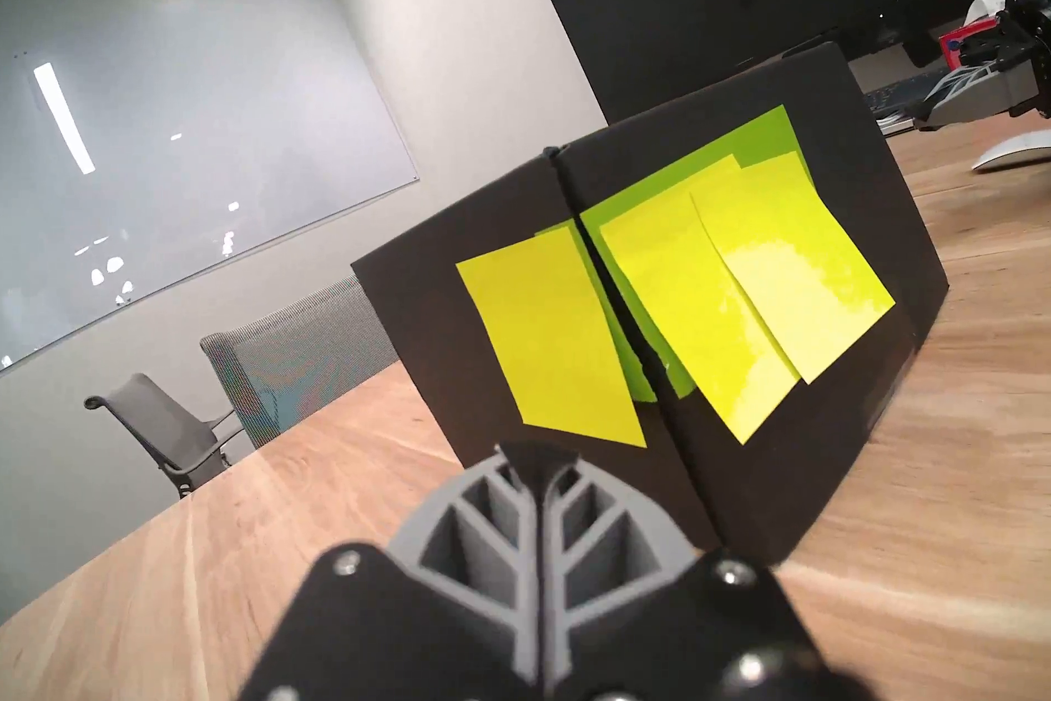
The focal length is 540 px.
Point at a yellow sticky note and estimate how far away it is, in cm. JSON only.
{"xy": [532, 290], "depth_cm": 19.0}
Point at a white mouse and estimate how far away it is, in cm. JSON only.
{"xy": [1040, 144], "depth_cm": 38.5}
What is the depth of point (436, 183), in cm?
269.6
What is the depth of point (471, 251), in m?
0.212
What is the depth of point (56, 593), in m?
0.488
